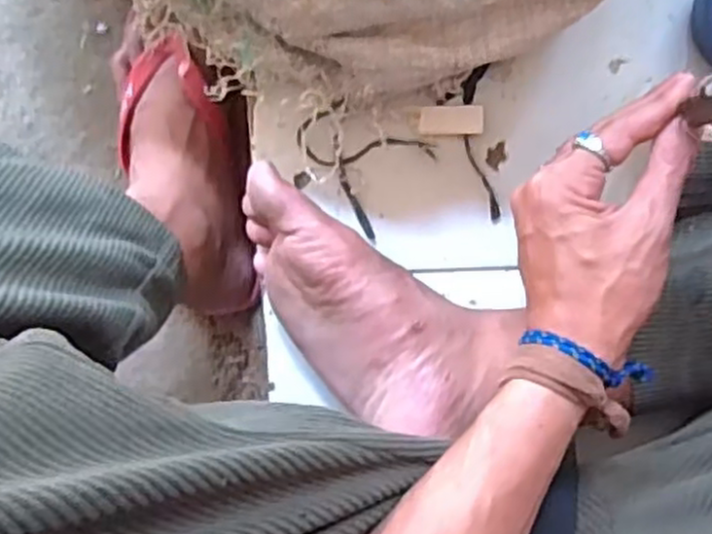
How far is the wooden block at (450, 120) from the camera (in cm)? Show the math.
Edge pixels: (417, 122), (484, 121)
Real size ~ 4.2 cm
Apparent size = sqrt((484 - 417)**2 + (122 - 121)**2) = 67 px
Focal length ~ 770 px
Distance from the camera = focal length * real size / apparent size = 770 * 4.2 / 67 = 48.3 cm
